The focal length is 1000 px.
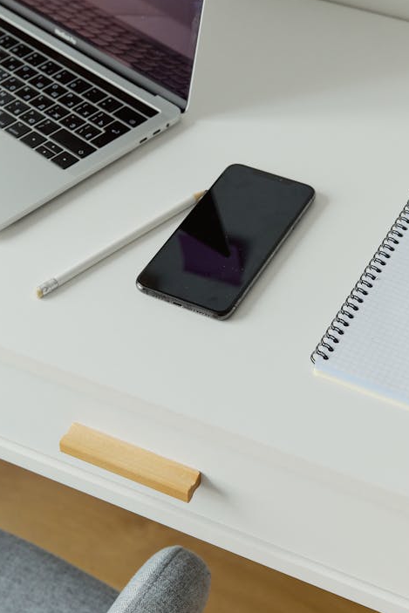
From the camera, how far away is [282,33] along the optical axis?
951 mm

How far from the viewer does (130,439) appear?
682 mm

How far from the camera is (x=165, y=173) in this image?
2.58 feet

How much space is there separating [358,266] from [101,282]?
0.60ft

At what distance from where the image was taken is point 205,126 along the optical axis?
2.73 feet

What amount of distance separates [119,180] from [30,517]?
0.73 m

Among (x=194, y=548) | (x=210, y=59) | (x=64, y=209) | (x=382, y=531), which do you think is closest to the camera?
(x=382, y=531)

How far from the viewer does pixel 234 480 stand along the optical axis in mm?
661

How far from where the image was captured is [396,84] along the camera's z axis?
89 centimetres

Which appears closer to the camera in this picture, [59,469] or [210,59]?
[59,469]

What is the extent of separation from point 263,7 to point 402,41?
145mm

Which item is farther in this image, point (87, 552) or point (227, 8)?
point (87, 552)

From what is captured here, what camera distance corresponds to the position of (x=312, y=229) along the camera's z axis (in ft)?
2.42

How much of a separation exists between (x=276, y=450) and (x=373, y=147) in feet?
1.05

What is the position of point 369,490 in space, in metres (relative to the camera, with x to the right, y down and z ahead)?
(0.10, 0.11, 0.58)

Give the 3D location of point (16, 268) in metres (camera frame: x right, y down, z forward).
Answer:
(-0.13, -0.03, 0.70)

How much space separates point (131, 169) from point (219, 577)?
0.69m

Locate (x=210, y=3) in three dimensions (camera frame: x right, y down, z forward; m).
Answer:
(0.01, -0.31, 1.00)

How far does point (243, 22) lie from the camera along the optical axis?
3.17 ft

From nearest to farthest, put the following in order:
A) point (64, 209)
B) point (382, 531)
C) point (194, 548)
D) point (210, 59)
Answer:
point (382, 531), point (64, 209), point (210, 59), point (194, 548)

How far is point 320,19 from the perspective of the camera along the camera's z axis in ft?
3.19

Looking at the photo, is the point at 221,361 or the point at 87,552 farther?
the point at 87,552

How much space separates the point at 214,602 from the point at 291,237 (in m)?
0.69
